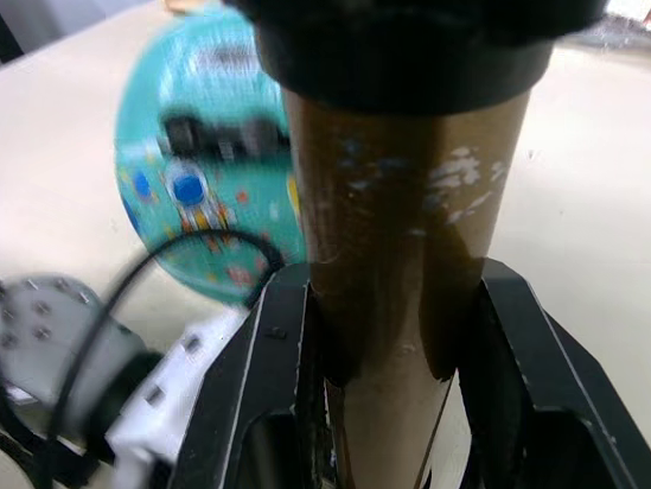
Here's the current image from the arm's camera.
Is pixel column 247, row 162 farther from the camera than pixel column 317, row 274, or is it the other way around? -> From the camera's viewpoint, the farther of pixel column 247, row 162 and pixel column 317, row 274 is pixel column 247, row 162.
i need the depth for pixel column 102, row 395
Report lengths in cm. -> The depth of pixel column 102, row 395 is 17.9 cm.
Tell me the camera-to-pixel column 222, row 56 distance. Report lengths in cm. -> The camera sees pixel column 222, row 56 at a depth of 18.6 cm.
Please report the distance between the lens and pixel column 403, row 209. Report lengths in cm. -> Pixel column 403, row 209 appears at a camera distance of 5.4 cm.
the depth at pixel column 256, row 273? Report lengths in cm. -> Measured from the camera, pixel column 256, row 273 is 20.1 cm away.
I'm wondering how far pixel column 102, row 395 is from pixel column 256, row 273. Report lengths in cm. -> Pixel column 256, row 273 and pixel column 102, row 395 are 7.6 cm apart.
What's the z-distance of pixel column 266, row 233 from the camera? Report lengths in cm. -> Pixel column 266, row 233 lies at roughly 19.0 cm from the camera.
